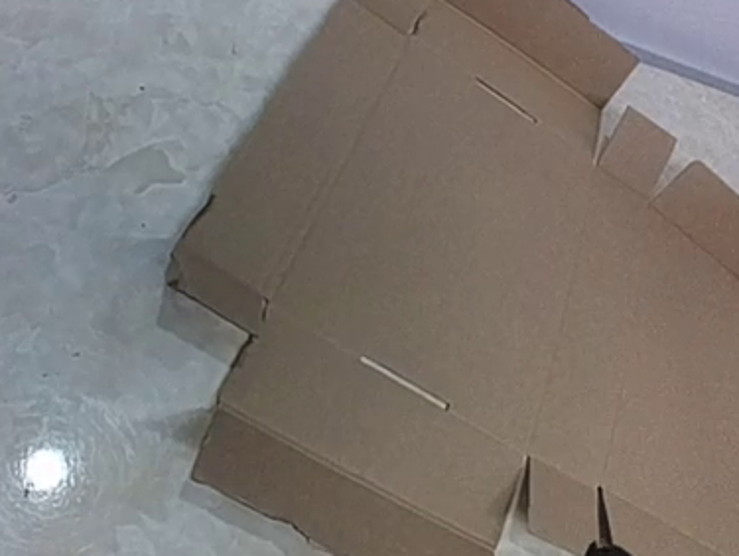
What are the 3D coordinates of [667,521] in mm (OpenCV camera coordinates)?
(210, 167, 437)

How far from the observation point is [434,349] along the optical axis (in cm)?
41.0

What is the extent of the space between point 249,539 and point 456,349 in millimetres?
168

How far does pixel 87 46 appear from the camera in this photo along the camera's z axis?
392 millimetres

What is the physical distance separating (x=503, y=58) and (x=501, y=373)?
273mm

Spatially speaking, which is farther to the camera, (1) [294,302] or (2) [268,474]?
(1) [294,302]

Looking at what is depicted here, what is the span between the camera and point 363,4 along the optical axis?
50.4cm

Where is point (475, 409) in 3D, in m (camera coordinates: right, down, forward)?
(0.064, 0.077, 0.406)

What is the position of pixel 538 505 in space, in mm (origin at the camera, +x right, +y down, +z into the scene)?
(102, 134, 391)

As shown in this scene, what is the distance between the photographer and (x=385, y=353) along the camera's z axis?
395 mm

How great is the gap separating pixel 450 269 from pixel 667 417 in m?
0.202

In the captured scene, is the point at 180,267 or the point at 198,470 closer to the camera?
the point at 198,470

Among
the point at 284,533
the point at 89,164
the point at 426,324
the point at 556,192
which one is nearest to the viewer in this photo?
the point at 284,533

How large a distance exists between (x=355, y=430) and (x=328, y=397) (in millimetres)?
23

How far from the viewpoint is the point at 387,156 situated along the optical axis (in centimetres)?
45.4

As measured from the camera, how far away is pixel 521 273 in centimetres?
46.3

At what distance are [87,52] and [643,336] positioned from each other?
0.432m

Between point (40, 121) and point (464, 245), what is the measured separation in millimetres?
273

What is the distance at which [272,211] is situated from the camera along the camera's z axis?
40.0 cm

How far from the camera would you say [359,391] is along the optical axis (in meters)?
0.379

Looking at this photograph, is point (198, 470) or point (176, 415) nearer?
point (198, 470)

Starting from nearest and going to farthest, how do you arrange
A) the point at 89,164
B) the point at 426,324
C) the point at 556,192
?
the point at 89,164
the point at 426,324
the point at 556,192

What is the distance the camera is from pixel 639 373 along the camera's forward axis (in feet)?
1.566
